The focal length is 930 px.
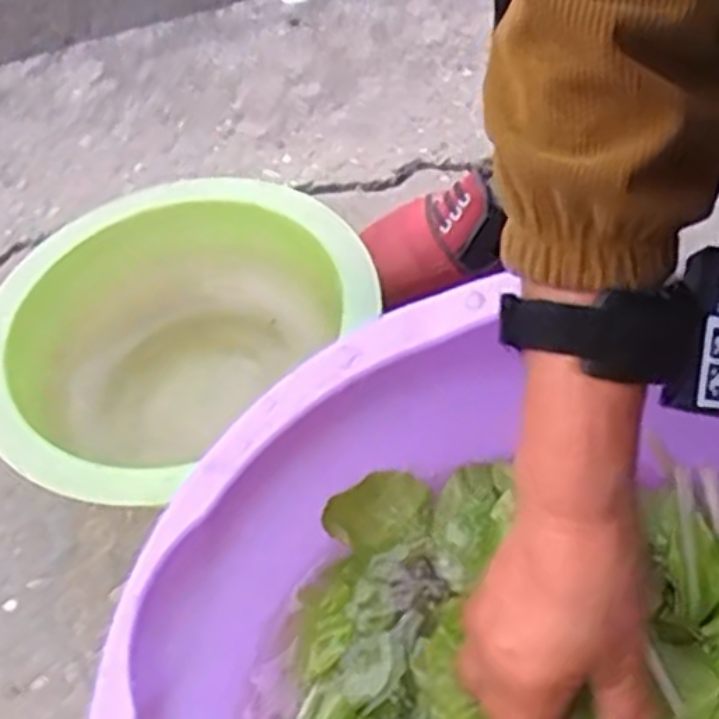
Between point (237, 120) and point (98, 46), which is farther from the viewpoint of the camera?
point (98, 46)

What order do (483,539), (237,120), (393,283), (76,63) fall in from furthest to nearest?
(76,63), (237,120), (393,283), (483,539)

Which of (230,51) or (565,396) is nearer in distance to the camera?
(565,396)

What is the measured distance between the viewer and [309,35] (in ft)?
3.253

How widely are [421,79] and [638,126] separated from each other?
58.3 cm

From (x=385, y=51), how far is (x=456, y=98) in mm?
126

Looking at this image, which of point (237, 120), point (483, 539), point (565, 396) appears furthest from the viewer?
point (237, 120)

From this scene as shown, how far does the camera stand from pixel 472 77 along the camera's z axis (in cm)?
86.9

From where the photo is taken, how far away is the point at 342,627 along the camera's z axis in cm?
48.7

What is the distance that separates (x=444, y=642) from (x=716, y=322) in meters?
0.213

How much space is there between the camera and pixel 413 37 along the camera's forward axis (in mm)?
942

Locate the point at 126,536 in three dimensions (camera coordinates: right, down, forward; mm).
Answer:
(-154, 117, 618)

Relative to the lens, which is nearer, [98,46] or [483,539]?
[483,539]

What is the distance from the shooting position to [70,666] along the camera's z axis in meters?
0.561

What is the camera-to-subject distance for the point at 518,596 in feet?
1.311

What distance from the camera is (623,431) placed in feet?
1.219

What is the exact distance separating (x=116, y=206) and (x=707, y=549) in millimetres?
465

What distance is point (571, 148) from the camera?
1.139 ft

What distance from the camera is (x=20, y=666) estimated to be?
0.569 metres

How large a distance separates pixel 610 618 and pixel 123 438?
39.2cm

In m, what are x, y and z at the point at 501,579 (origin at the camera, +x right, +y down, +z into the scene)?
(0.063, 0.097, 0.411)

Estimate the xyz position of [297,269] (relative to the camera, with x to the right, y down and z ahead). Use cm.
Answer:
(-4.8, -6.9, 71.7)

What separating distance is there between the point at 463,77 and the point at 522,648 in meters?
0.608
